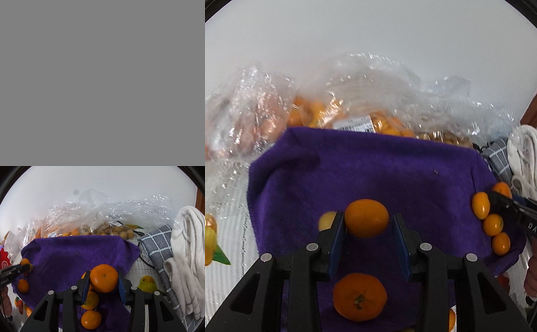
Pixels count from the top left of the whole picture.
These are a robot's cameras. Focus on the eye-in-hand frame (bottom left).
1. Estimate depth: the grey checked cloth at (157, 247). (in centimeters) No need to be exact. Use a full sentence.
The grey checked cloth at (157, 247) is at a depth of 15 cm.
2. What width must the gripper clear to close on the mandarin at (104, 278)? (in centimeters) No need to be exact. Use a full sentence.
The mandarin at (104, 278) measures 4 cm across.
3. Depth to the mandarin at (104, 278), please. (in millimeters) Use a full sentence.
The depth of the mandarin at (104, 278) is 94 mm.
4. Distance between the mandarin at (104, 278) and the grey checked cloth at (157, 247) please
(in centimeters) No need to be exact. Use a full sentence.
The distance of the mandarin at (104, 278) from the grey checked cloth at (157, 247) is about 14 cm.
